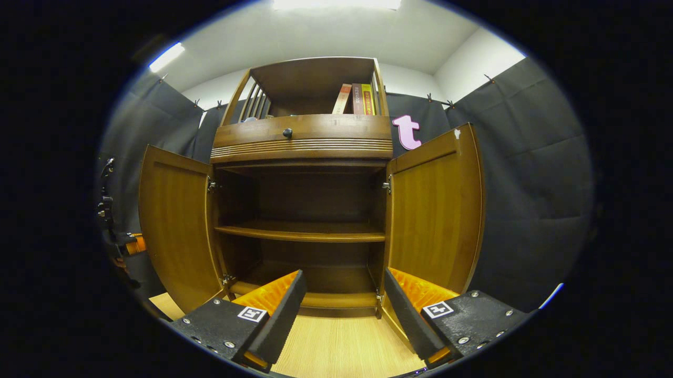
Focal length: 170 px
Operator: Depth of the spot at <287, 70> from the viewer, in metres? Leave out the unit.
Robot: 0.581
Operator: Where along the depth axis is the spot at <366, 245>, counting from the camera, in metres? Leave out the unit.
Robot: 0.773
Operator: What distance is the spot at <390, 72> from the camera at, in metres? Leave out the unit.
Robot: 1.498
